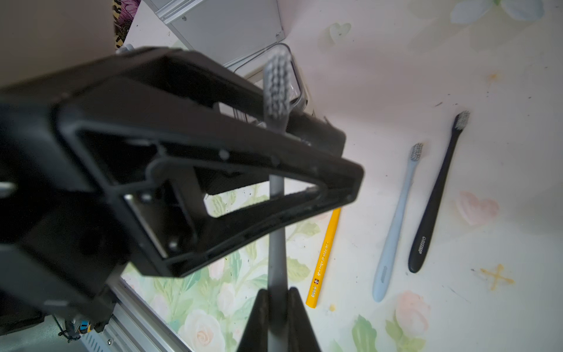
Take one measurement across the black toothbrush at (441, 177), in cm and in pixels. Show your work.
Physical size ≈ 18.5 cm
Endpoints: (412, 272), (461, 112)
Apparent size = √((461 - 412)² + (272 - 112)²) = 167 px
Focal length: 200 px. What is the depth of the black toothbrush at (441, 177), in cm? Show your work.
Distance = focal length × physical size / apparent size = 200 × 18.5 / 167 = 22.2 cm
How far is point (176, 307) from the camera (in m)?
0.34
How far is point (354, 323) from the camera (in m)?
0.24
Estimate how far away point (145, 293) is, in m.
0.38
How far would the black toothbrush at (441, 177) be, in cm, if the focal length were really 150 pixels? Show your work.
Distance = focal length × physical size / apparent size = 150 × 18.5 / 167 = 16.6 cm
